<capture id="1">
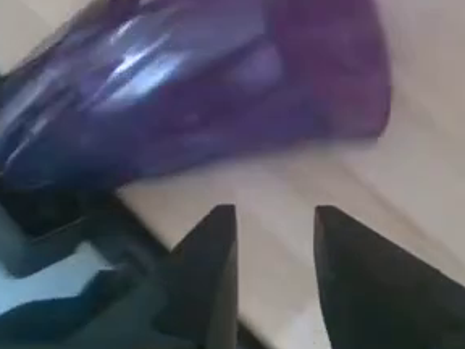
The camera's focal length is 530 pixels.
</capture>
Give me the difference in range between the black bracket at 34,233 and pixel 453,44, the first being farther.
5.6 centimeters
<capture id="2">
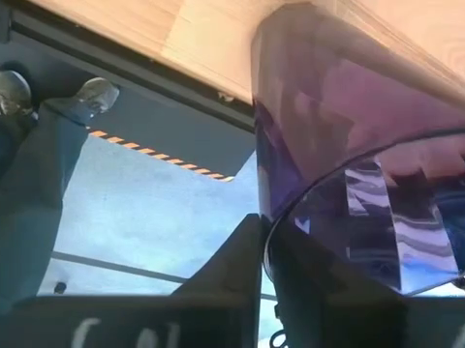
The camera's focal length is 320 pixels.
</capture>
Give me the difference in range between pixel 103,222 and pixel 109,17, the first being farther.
120.1 centimeters
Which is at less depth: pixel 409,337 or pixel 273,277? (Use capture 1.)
pixel 409,337
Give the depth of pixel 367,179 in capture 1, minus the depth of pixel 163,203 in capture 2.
-112.5 centimeters
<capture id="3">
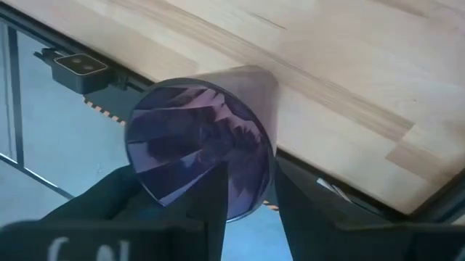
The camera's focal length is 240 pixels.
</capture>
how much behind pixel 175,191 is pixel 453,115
8.0 centimeters
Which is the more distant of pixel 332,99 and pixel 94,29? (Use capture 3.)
pixel 94,29
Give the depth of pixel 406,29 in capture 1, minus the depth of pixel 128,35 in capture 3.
-9.2 centimeters
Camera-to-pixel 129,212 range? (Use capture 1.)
25.8 centimeters
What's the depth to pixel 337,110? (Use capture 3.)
24.6 centimeters
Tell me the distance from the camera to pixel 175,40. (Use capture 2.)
19.4 centimeters
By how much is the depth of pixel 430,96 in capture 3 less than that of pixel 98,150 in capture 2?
90.2 centimeters
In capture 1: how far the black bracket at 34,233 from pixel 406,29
17.7 centimeters
